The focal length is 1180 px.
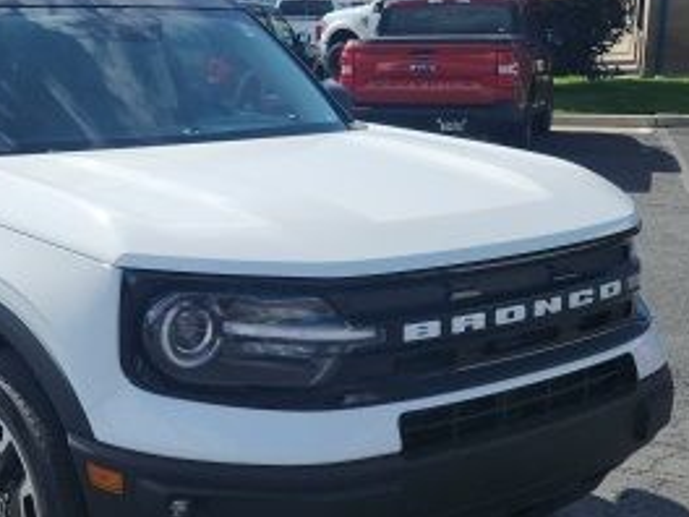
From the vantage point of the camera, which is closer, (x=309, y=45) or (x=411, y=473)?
(x=411, y=473)

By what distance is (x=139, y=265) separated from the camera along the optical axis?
8.84 feet

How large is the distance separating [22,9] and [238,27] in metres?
0.94

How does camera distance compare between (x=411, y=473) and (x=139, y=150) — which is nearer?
(x=411, y=473)

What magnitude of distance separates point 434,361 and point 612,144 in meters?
11.9

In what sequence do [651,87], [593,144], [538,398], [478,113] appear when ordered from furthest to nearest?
[651,87] > [593,144] > [478,113] > [538,398]

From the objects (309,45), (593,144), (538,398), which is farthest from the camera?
(309,45)

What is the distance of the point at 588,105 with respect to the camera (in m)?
17.6

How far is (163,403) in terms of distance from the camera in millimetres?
2686

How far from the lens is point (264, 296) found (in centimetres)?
270

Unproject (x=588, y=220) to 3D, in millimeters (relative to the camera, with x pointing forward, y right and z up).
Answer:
(3336, 656, 106)

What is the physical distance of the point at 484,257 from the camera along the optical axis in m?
2.98

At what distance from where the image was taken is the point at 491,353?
9.95ft

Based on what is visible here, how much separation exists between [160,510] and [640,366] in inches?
59.2

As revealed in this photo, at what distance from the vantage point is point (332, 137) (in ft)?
13.5

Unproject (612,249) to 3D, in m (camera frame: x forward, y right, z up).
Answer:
(3.44, 0.74, 0.03)

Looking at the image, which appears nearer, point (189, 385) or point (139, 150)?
point (189, 385)

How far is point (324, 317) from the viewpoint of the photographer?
2.74m

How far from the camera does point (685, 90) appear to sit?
1940 cm

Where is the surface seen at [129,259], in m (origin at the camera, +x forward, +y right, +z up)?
(2.70, -0.50, 0.00)

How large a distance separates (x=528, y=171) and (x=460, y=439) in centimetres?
108

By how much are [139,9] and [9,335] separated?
5.68 feet

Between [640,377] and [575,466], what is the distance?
15.9 inches
